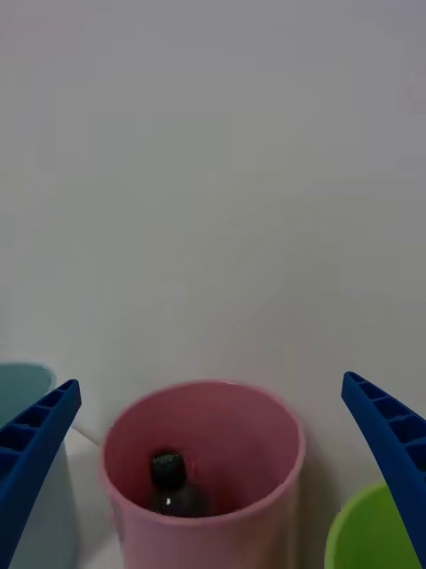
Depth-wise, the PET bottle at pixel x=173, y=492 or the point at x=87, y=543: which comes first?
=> the PET bottle at pixel x=173, y=492
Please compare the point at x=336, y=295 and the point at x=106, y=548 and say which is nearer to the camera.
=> the point at x=336, y=295
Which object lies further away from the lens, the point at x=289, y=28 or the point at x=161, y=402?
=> the point at x=161, y=402
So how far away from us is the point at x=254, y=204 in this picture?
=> around 298 millimeters
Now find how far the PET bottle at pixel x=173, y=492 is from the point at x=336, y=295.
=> around 237 millimeters
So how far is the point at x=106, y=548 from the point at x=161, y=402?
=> around 237 millimeters
